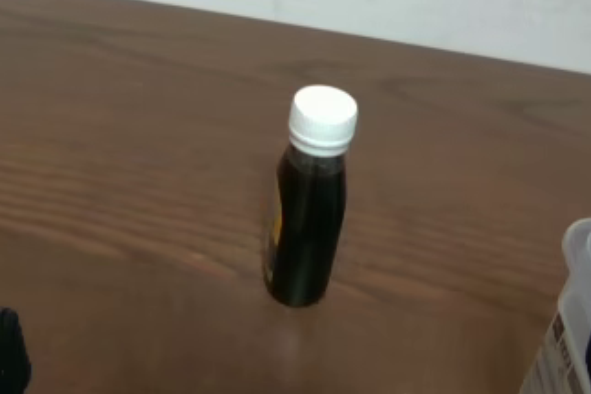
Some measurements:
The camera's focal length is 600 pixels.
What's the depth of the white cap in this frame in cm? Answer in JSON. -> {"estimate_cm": 25.9}
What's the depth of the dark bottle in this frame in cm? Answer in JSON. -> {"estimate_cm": 27.6}
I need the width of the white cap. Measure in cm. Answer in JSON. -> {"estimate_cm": 2.9}
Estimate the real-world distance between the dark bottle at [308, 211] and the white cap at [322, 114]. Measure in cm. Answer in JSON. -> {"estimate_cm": 4.8}
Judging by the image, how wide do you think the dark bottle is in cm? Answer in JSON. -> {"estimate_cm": 3.4}
